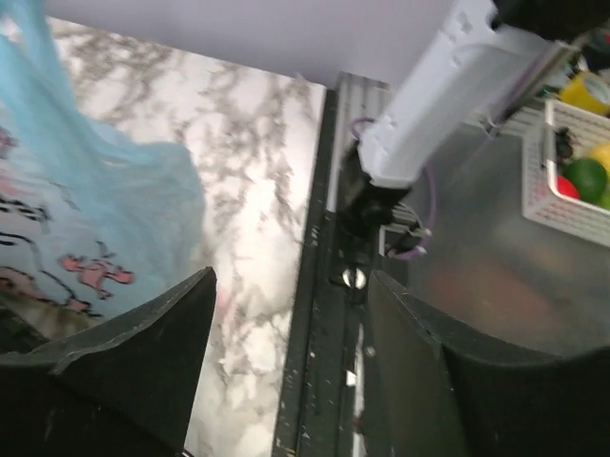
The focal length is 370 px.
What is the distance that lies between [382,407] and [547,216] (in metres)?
0.408

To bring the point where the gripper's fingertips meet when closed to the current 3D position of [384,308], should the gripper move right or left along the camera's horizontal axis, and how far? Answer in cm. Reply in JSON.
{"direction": "right", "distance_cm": 3.1}

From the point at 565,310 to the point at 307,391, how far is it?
1.352 feet

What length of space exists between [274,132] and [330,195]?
5.46 inches

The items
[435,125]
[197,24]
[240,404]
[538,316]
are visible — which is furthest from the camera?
[197,24]

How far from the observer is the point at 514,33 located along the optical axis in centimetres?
24.6

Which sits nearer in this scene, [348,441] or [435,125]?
[435,125]

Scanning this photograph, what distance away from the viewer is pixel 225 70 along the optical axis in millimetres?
634

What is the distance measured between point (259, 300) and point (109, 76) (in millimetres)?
430

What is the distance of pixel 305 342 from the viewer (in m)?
0.463

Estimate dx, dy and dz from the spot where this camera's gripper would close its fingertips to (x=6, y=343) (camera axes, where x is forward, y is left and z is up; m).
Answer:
(0.139, 0.229, -0.067)

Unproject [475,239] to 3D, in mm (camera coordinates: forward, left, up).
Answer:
(580, -262, -10)

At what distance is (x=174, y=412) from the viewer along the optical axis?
10.3 centimetres

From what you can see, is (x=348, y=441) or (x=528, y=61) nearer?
(x=528, y=61)

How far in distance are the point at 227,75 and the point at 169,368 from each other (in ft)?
2.037

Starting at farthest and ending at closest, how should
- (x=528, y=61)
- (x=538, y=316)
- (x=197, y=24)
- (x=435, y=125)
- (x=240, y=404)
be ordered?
(x=197, y=24)
(x=538, y=316)
(x=240, y=404)
(x=435, y=125)
(x=528, y=61)

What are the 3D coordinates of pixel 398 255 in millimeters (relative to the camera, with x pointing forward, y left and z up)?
(537, -131, -33)

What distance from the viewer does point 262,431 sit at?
409 mm

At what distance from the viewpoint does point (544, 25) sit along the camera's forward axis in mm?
236

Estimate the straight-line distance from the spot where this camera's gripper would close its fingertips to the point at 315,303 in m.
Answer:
0.347

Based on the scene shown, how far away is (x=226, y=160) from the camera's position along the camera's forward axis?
0.556 metres

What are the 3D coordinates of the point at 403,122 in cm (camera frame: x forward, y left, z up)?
(34.0, -8.8, 10.1)

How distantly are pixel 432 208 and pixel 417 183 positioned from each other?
52 mm

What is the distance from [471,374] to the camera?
0.057m

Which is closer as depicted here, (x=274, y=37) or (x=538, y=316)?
(x=538, y=316)

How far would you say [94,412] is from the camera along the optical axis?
0.214ft

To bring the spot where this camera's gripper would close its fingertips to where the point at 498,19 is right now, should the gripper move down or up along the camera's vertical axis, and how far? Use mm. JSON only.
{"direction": "up", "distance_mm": 159}
